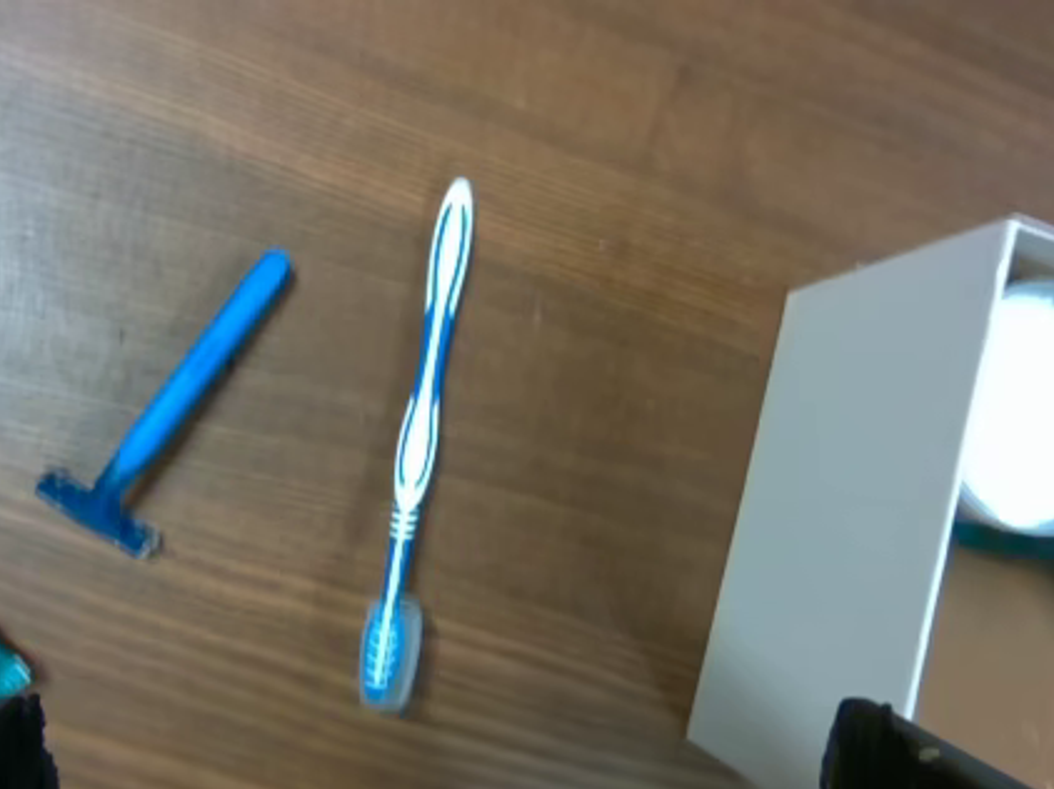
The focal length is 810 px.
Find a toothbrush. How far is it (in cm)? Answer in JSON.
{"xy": [393, 635], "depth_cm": 27.2}
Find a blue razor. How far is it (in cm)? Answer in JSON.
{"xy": [93, 503], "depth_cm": 26.2}
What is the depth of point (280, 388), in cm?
28.7
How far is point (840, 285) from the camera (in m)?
0.295
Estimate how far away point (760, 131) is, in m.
0.326
